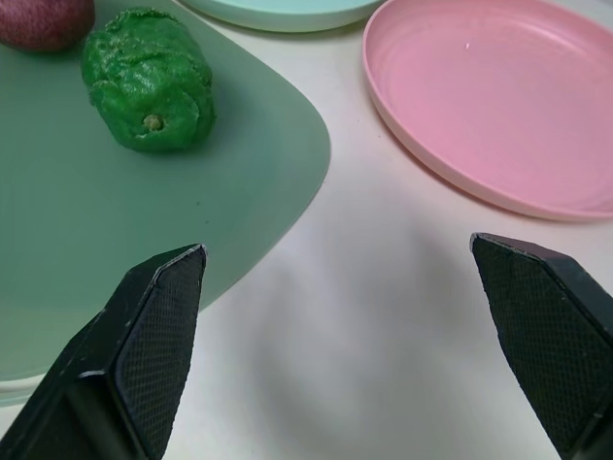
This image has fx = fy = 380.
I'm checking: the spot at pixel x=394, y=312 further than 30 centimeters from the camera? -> no
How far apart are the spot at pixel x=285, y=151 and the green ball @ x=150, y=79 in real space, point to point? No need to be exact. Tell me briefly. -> ~8 centimeters
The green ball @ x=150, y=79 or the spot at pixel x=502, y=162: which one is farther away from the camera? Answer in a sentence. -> The spot at pixel x=502, y=162 is the farther one.
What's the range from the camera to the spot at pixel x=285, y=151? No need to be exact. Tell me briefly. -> Roughly 21 centimeters.
